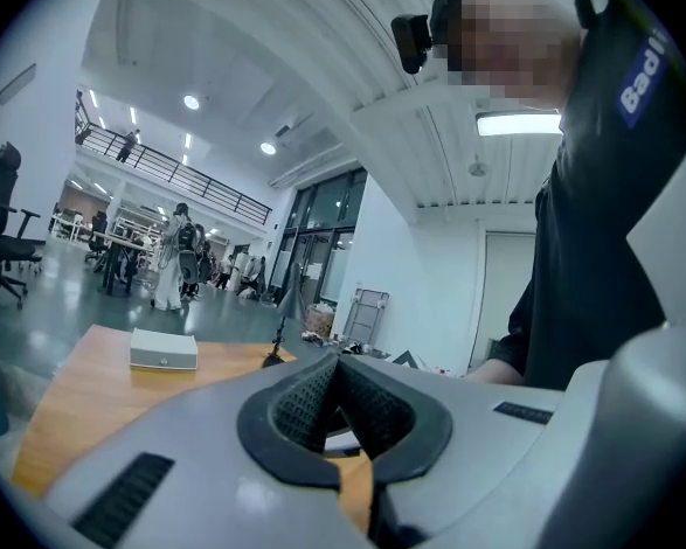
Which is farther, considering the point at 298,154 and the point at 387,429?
the point at 298,154

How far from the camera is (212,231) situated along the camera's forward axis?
514.0 centimetres

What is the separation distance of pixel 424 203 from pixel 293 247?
3893 mm

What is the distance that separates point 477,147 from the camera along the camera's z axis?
1.357m

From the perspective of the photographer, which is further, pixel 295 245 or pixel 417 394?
pixel 295 245

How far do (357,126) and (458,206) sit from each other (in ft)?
6.619

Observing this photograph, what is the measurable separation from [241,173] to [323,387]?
21.942 feet

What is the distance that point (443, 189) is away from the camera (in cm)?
223.2

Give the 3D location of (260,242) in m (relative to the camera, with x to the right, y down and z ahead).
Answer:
(-2.975, -1.151, 5.886)

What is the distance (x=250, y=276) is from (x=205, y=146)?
4310 millimetres

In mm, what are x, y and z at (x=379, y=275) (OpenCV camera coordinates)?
(637, 11, 3066)

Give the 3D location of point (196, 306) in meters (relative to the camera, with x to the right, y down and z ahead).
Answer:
(-2.587, 0.590, 2.557)

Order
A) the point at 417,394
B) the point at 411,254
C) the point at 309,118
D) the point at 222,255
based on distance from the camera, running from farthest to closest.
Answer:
the point at 222,255 > the point at 309,118 > the point at 411,254 > the point at 417,394

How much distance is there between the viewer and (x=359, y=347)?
268.8cm

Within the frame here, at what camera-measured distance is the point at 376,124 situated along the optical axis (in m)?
1.456

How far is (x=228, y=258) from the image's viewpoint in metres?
5.538

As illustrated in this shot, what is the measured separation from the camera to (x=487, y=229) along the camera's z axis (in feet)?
7.236

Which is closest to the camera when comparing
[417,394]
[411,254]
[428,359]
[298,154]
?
[417,394]

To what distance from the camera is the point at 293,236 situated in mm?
5491

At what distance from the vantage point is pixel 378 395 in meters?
0.072

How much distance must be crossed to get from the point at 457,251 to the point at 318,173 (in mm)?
4293

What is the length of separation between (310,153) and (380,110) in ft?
12.592

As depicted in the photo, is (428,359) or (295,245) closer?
(428,359)
